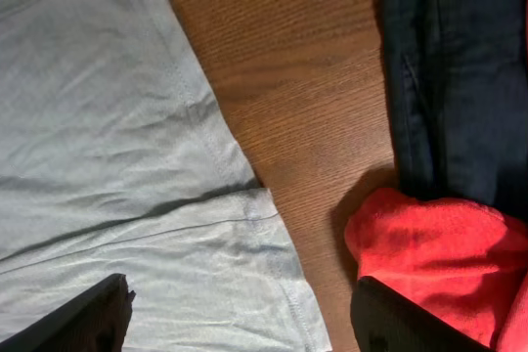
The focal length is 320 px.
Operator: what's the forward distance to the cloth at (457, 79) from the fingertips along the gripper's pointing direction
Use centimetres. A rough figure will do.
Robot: Roughly 10 cm
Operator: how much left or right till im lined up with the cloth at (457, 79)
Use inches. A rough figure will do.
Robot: 4 in right
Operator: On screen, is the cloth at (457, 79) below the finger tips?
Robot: No
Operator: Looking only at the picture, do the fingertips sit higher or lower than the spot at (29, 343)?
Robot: Higher
